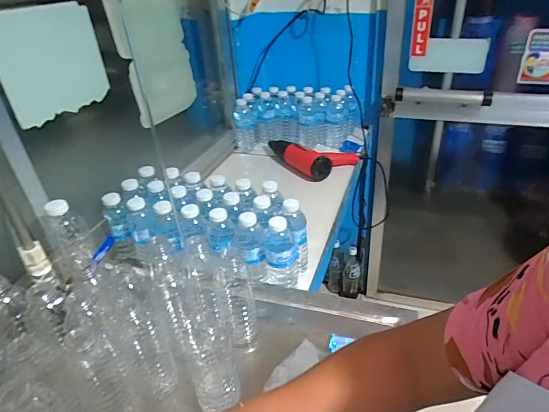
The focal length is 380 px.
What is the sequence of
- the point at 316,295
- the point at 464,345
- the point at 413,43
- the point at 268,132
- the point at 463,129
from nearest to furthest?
the point at 464,345
the point at 316,295
the point at 413,43
the point at 268,132
the point at 463,129

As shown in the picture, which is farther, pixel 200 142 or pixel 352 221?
pixel 352 221

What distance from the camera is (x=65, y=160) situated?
3.447 feet

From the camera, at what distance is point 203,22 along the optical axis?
119.7 cm

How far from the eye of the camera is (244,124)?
1231mm

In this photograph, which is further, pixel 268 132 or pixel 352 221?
pixel 352 221

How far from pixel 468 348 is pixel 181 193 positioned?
23.84 inches

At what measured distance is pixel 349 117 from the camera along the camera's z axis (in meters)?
1.287

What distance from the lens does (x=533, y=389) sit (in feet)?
0.776

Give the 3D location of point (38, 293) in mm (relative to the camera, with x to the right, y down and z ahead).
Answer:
(-304, 113, 520)

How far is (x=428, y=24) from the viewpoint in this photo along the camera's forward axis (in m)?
1.051

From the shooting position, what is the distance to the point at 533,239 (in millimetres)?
1833

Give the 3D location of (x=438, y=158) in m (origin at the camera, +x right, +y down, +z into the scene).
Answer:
(0.978, -0.283, 2.186)

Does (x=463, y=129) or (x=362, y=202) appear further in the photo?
(x=463, y=129)

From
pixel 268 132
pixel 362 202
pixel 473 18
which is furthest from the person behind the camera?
pixel 473 18

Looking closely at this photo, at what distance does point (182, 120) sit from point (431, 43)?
32.70 inches

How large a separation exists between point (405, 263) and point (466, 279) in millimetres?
324

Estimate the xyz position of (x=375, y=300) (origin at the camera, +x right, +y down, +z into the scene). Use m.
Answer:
(0.483, 0.446, 1.765)

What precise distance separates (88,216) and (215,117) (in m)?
0.494

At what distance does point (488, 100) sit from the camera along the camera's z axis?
1108 millimetres

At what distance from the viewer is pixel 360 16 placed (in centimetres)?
118.8

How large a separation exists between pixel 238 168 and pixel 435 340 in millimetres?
965

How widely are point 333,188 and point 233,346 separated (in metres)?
0.746
